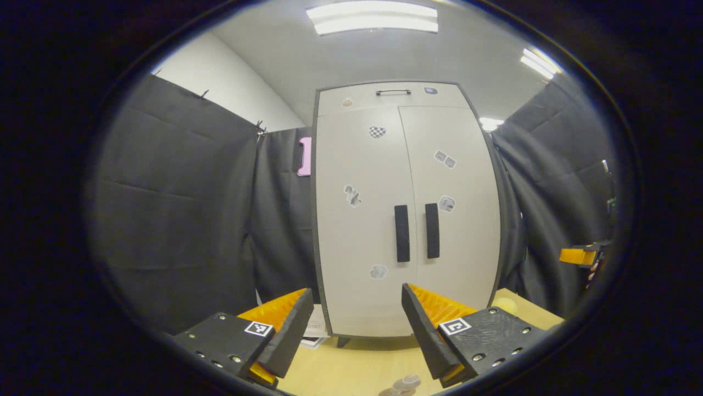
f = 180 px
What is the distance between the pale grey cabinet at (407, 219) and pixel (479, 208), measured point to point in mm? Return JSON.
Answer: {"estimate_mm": 214}
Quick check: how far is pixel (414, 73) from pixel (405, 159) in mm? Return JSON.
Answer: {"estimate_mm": 2269}
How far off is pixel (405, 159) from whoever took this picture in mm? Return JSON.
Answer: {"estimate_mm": 427}
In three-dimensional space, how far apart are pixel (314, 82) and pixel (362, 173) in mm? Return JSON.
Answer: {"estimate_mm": 2222}
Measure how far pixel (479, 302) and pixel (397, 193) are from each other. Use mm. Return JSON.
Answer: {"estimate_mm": 463}
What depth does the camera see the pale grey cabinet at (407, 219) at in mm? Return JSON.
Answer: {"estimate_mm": 364}
